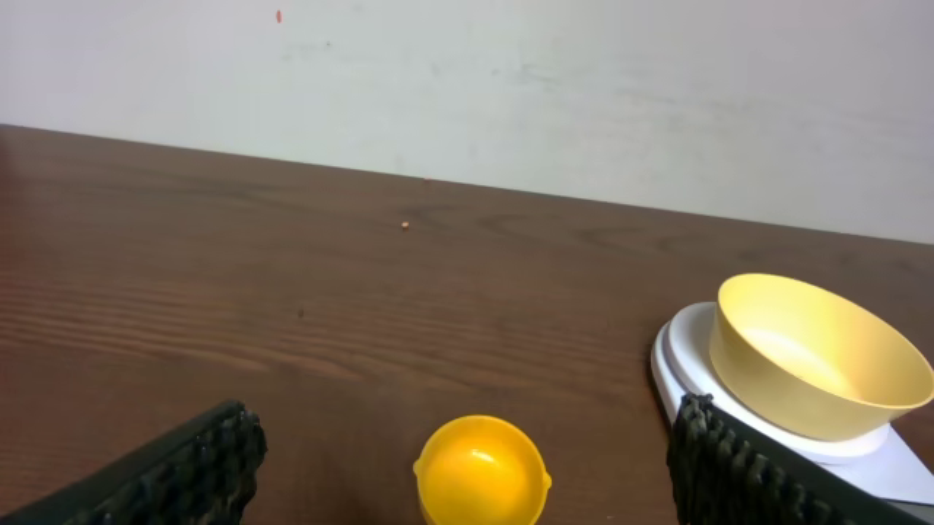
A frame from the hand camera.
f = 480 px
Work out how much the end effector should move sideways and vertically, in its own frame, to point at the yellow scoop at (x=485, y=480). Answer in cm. right 1; down 15
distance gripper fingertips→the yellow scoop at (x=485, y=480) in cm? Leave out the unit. 18
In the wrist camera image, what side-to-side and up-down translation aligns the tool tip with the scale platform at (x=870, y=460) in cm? right 24; down 16
